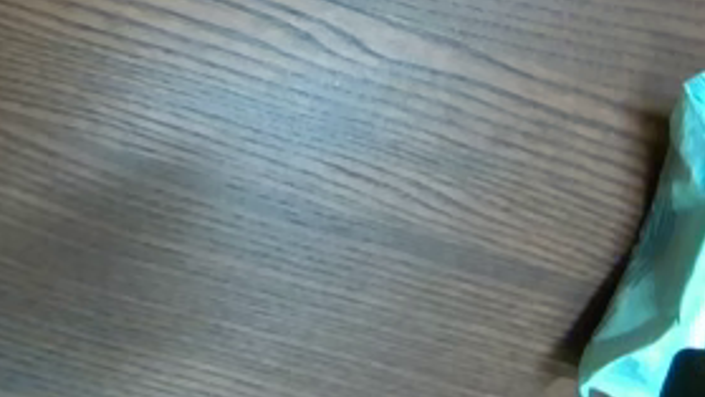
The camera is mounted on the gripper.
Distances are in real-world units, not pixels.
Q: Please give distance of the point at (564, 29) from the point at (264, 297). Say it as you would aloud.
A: fifteen centimetres
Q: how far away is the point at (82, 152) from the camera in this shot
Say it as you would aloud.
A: twenty-seven centimetres
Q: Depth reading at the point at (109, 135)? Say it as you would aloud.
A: twenty-eight centimetres
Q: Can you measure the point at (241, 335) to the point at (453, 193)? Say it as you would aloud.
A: nine centimetres
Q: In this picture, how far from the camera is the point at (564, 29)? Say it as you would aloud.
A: thirty-two centimetres
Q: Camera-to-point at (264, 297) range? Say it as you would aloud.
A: thirty centimetres
